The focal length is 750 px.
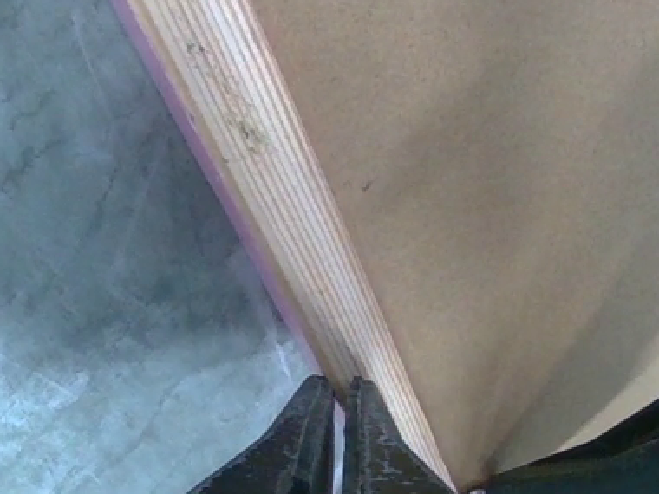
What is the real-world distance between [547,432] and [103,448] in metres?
0.117

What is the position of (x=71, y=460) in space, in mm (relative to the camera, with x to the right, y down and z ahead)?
(-52, 43, 150)

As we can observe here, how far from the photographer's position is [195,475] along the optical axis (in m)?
0.166

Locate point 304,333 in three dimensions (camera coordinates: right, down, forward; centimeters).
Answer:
(-0.5, 1.7, 14.9)

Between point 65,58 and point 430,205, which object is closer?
point 65,58

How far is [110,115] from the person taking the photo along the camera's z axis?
126mm

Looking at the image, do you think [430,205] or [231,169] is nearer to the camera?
[231,169]

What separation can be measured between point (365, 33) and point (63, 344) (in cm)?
7.7

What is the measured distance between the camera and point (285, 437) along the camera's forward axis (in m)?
0.106

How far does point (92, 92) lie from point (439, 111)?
0.201 ft

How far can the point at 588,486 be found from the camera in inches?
5.90

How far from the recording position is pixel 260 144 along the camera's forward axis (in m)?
0.121

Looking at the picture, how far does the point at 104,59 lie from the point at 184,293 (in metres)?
0.046

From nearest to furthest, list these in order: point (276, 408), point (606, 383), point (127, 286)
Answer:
point (127, 286) → point (276, 408) → point (606, 383)

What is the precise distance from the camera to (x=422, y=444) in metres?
0.170

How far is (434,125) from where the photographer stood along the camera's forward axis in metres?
0.142

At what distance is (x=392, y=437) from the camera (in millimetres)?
106

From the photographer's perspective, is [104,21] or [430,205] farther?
[430,205]

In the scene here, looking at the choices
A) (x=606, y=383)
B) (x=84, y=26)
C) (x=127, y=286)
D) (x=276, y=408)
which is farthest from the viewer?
(x=606, y=383)

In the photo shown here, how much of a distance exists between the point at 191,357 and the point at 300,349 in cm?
2.5

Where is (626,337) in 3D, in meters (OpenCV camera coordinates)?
(0.082, 0.025, 0.200)

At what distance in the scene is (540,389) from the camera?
0.627ft

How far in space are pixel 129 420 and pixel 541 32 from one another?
0.112 meters
